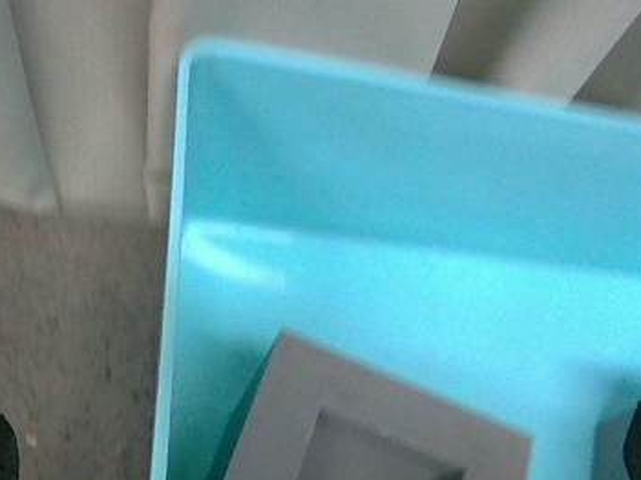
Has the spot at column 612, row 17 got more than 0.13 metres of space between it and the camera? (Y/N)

Y.

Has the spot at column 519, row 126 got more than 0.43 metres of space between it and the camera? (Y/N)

N.

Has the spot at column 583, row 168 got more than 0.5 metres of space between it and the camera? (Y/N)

N.

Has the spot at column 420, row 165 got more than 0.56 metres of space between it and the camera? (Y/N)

N.

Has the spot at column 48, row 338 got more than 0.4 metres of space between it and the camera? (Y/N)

N.

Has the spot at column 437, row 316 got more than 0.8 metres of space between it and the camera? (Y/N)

N.

